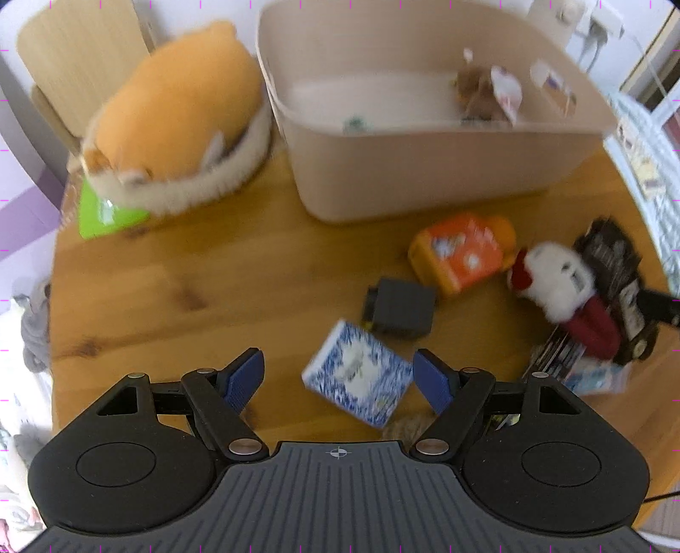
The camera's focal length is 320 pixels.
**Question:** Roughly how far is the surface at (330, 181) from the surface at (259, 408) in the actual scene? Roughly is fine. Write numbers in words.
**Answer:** Fourteen centimetres.

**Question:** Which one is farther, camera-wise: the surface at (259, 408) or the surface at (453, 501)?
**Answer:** The surface at (259, 408).

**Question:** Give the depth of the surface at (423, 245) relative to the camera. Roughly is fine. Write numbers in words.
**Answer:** Twenty centimetres.

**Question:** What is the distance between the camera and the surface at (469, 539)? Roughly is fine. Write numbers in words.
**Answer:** Four centimetres.

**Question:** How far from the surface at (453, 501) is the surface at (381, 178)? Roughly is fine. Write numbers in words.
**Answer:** Sixteen centimetres.

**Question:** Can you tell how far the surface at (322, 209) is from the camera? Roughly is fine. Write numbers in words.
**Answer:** Twenty centimetres.

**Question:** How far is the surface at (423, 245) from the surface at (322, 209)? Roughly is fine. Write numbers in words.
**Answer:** Seven centimetres.

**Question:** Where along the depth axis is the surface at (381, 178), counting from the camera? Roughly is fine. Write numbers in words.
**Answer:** Seventeen centimetres.

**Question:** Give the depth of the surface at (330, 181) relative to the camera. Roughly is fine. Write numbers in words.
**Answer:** Seventeen centimetres.

